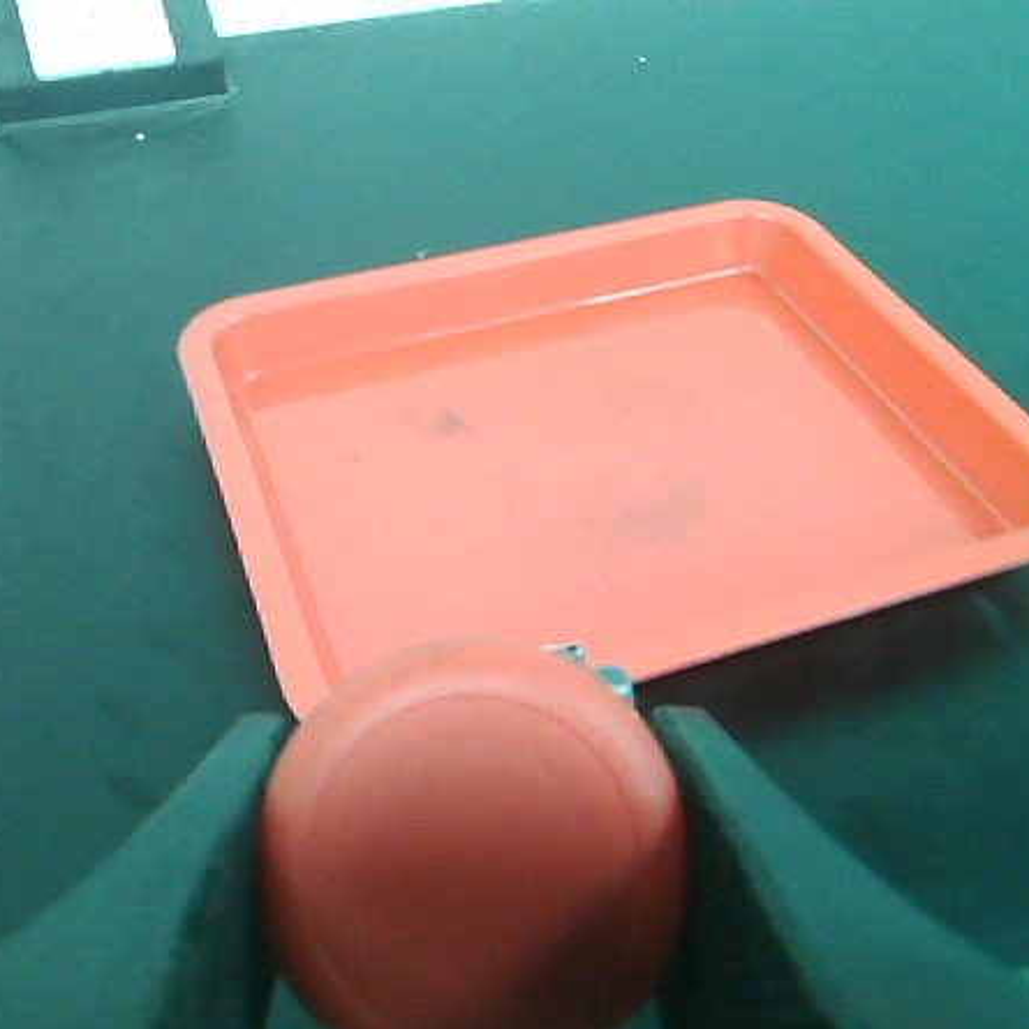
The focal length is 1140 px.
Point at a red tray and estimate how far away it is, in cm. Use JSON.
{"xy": [669, 440], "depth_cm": 52.0}
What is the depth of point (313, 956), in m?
0.10
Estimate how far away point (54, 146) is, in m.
0.71
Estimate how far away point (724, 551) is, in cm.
47.1
